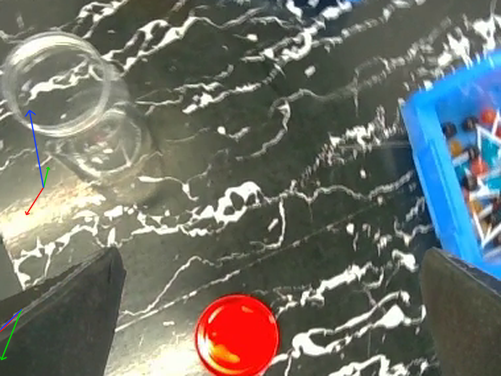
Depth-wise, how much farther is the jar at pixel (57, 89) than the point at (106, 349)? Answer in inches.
8.6 inches.
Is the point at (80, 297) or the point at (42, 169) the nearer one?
The point at (80, 297).
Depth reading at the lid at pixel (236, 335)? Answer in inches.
15.9 inches.
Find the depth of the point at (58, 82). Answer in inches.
14.0 inches.
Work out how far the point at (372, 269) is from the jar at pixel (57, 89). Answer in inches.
10.9 inches.
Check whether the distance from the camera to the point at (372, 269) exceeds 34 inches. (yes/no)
No.
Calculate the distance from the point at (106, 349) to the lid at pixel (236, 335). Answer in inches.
10.9 inches.
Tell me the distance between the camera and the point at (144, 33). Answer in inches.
18.0 inches.
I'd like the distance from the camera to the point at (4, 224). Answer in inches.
16.6 inches.
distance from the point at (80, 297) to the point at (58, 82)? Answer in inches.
10.6 inches.
